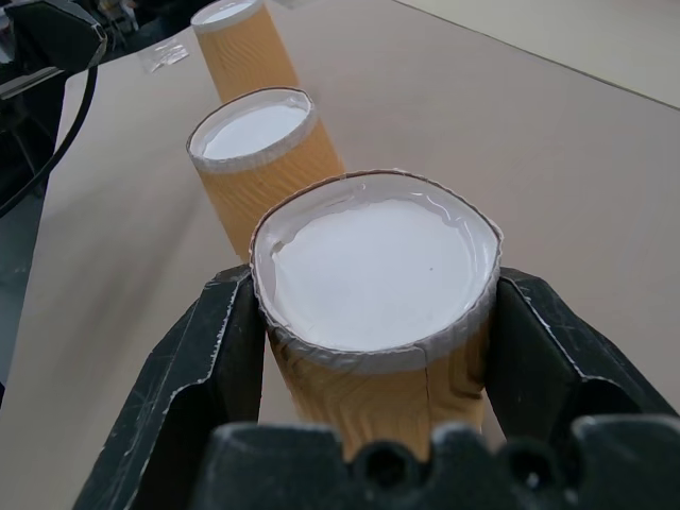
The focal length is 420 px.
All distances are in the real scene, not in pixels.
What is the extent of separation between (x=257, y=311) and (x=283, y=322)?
1.2 cm

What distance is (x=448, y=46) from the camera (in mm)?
366

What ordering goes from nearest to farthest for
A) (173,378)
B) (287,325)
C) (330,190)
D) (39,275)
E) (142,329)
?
(173,378) < (287,325) < (330,190) < (142,329) < (39,275)

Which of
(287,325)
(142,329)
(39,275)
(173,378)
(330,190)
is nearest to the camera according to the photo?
(173,378)

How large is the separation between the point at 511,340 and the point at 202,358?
0.178 feet

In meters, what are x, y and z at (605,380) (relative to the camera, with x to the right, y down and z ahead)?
(0.040, 0.019, 0.060)

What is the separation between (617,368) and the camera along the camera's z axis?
2.44 inches

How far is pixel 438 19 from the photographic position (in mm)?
412

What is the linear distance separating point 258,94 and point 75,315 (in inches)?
6.79

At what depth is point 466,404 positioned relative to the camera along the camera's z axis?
3.36 inches

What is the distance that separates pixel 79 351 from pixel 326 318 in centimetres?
20.2

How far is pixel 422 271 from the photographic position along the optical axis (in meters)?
0.088

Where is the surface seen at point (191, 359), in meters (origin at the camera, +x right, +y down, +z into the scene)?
(-0.021, 0.017, 0.063)

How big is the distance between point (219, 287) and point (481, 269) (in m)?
0.052

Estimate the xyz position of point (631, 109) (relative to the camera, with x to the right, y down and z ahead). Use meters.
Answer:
(0.176, -0.083, 0.245)

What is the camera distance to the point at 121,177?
1.159 ft

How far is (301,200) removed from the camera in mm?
111

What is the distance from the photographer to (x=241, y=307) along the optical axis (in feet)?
0.261

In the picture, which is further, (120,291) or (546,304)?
(120,291)

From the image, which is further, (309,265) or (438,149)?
(438,149)

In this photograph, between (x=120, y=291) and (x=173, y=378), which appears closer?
(x=173, y=378)

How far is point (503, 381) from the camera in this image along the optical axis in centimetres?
8.0

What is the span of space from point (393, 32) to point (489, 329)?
0.410 m
